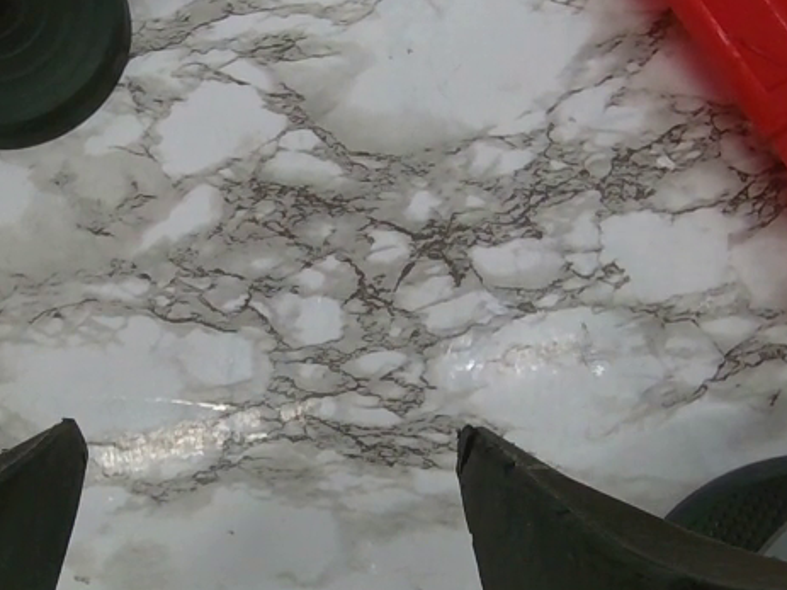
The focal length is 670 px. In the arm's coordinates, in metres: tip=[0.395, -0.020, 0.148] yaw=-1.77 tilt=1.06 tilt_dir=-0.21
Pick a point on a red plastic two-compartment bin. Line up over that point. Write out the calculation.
Red plastic two-compartment bin: at (755, 4)
Spot straight below the gripper: (278, 465)
Gap right in the picture ≈ 0.189 m
Gap up in the picture ≈ 0.177 m
Picture right, in the arm's axes = (cos(yaw), sin(yaw)) = (cos(-1.77), sin(-1.77)) = (-0.198, -0.980)
Picture up, in the arm's axes = (-sin(yaw), cos(yaw)) = (0.980, -0.198)
Move = gap right × picture right + gap up × picture up = 0.189 × (-0.198, -0.980) + 0.177 × (0.980, -0.198) = (0.136, -0.220) m
Goal = tip + move = (0.395, -0.020) + (0.136, -0.220) = (0.531, -0.240) m
Length of the move = √(0.136² + (-0.220)²) = 0.259 m
Lined up to begin with (within 0.02 m)? 0.259 ≥ 0.02, so no
